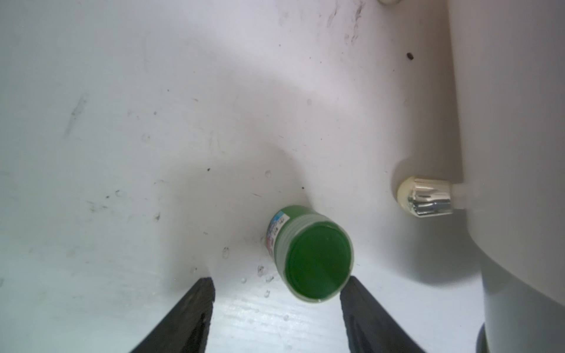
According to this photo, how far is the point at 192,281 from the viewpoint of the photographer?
9.9 cm

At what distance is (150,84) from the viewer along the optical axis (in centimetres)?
8.9

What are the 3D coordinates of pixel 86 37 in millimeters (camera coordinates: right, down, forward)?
(-80, -53, 82)

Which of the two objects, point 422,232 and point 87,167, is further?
point 422,232

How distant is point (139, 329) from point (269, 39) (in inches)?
5.82

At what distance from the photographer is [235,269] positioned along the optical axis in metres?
0.105

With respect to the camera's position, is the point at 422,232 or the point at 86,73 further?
the point at 422,232

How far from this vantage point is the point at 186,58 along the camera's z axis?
0.304ft

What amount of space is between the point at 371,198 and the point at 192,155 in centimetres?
10.7

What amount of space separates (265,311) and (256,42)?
13.6 cm

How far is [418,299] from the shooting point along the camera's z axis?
143 mm

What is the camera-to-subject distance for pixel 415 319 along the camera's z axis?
0.144 metres

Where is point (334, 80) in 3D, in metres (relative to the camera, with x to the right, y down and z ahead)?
(0.032, -0.050, 0.114)

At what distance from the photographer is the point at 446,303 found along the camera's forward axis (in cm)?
15.2

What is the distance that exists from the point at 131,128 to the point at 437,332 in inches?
9.32

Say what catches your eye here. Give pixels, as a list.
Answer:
- paint can (318,263)

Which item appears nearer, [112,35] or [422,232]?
[112,35]

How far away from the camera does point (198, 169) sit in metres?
0.097
